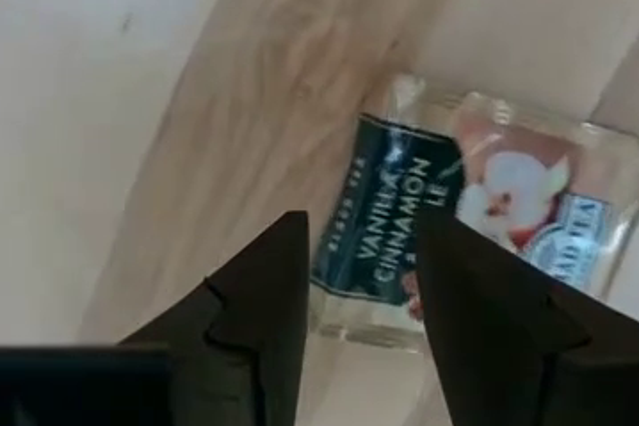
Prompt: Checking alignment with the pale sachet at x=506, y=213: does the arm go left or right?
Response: Right

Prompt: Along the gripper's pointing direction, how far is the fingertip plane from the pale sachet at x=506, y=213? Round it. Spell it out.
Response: Three centimetres

